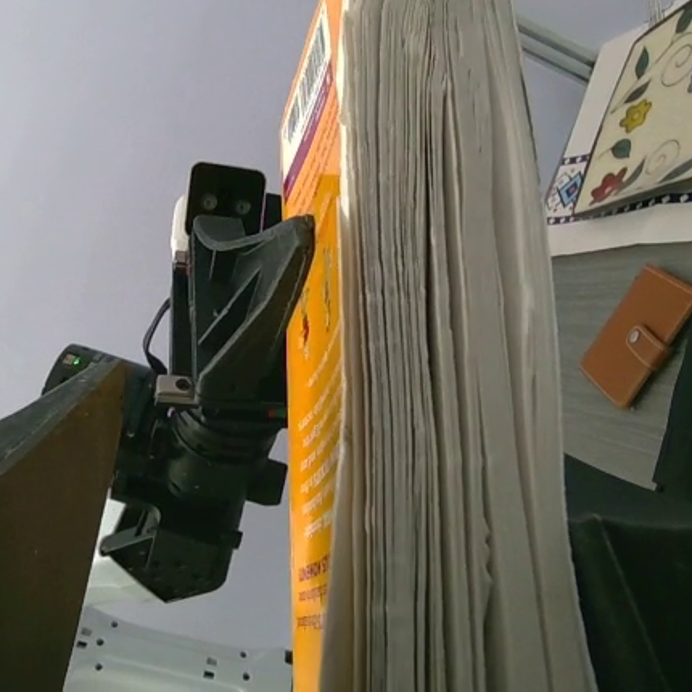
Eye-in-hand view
Prompt: How far does the TCP still need to travel forward to reach the level of the brown leather wallet seen at (631, 346)?
Response: 20.6 centimetres

Prompt: How far is the brown leather wallet seen at (631, 346) displaced sideways from the gripper fingers?
Response: 28.1 centimetres to the right

